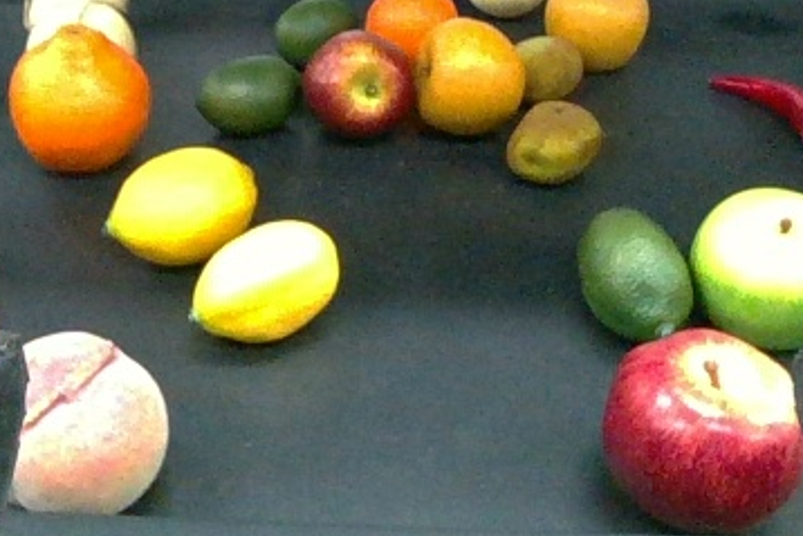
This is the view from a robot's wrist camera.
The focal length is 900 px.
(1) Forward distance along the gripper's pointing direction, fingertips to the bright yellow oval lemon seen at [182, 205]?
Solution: The bright yellow oval lemon seen at [182, 205]: 367 mm.
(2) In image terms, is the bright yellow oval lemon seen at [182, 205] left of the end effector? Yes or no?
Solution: Yes.
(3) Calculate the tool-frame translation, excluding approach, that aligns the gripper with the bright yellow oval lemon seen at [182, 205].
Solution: The alignment correction needed for the bright yellow oval lemon seen at [182, 205] in the gripper's own frame is 96 mm to the left and 212 mm down.
